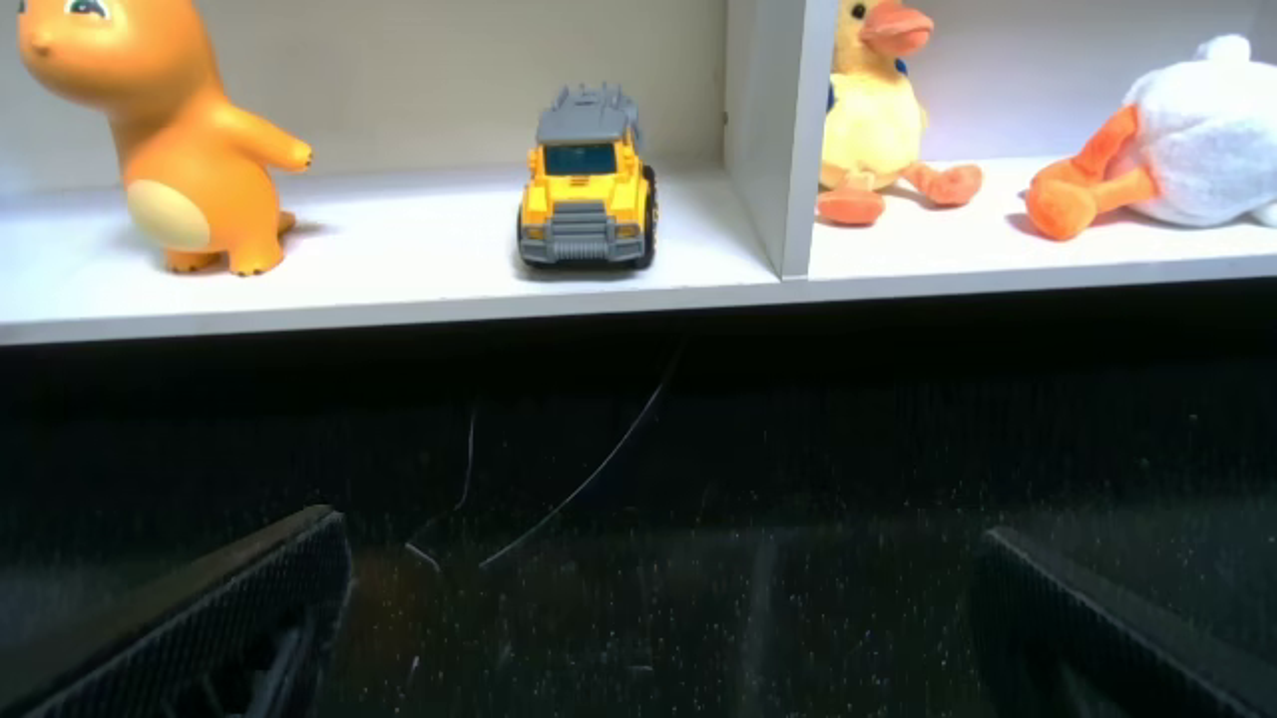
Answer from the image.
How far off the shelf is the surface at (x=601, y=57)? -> Approx. 6.5 cm
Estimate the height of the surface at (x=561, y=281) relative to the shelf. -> Approx. 0.0 cm
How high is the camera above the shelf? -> Approx. 14.0 cm
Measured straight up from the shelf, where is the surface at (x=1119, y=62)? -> Approx. 4.9 cm
